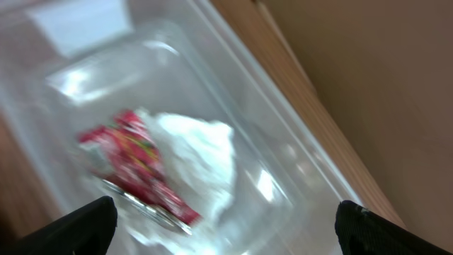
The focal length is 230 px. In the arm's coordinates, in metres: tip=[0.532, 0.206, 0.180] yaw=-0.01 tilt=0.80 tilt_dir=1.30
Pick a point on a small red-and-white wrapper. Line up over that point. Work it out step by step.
Small red-and-white wrapper: at (135, 170)
Where the gripper would land: (189, 205)
Offset right in the image ~ -0.052 m
Offset up in the image ~ 0.030 m
Image right, in the arm's axes = (cos(yaw), sin(yaw)) = (cos(-0.01), sin(-0.01)) = (1.000, -0.010)
Image up, in the arm's axes = (-sin(yaw), cos(yaw)) = (0.010, 1.000)
Move = offset right * image right + offset up * image up = -0.052 * (1.000, -0.010) + 0.030 * (0.010, 1.000) = (-0.052, 0.031) m
Target = tip + move = (0.532, 0.206) + (-0.052, 0.031) = (0.480, 0.237) m
Length of the move = sqrt((-0.052)**2 + 0.031**2) = 0.061 m
Lined up already (within 0.02 m)? 0.061 >= 0.02, so no
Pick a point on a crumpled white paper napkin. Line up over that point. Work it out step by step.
Crumpled white paper napkin: at (202, 151)
Where the gripper would land: (189, 205)
Offset right in the image ~ 0.013 m
Offset up in the image ~ 0.056 m
Image right, in the arm's axes = (cos(yaw), sin(yaw)) = (cos(-0.01), sin(-0.01)) = (1.000, -0.010)
Image up, in the arm's axes = (-sin(yaw), cos(yaw)) = (0.010, 1.000)
Move = offset right * image right + offset up * image up = 0.013 * (1.000, -0.010) + 0.056 * (0.010, 1.000) = (0.014, 0.056) m
Target = tip + move = (0.532, 0.206) + (0.014, 0.056) = (0.546, 0.262) m
Length of the move = sqrt(0.014**2 + 0.056**2) = 0.058 m
Lined up already (within 0.02 m)? 0.058 >= 0.02, so no
